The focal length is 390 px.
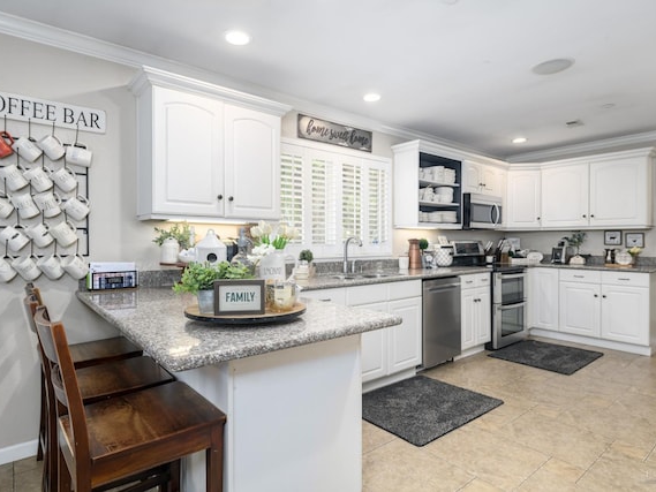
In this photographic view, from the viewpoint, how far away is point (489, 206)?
5.18 m

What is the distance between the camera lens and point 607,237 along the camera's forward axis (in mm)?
5168

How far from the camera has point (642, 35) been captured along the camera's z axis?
2.55 metres

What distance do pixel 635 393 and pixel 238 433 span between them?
346cm

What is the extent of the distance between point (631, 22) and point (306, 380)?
9.19 feet

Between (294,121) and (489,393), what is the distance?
9.41 feet

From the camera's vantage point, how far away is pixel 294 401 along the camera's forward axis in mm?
1440

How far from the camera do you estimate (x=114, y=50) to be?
8.50ft

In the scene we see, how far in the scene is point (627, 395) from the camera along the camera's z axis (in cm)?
321

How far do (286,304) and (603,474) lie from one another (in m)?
2.00

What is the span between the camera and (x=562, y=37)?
8.42ft

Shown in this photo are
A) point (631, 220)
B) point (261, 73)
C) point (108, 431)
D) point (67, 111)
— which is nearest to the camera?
point (108, 431)

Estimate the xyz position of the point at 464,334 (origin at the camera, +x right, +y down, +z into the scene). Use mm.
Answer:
(1400, 917, 4108)

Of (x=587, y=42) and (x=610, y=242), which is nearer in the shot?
(x=587, y=42)

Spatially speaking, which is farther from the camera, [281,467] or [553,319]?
[553,319]

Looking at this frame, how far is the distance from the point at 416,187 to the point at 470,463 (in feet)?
9.11

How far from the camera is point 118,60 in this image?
8.63 ft

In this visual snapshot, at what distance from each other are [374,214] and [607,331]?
9.76 ft

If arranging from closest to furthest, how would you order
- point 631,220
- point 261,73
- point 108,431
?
1. point 108,431
2. point 261,73
3. point 631,220

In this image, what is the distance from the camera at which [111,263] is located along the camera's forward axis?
8.38 feet

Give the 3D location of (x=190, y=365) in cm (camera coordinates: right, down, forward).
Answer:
(-37, 33, 106)

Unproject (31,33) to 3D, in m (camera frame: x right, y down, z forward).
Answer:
(-1.78, -1.27, 2.31)

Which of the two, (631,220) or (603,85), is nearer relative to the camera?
(603,85)
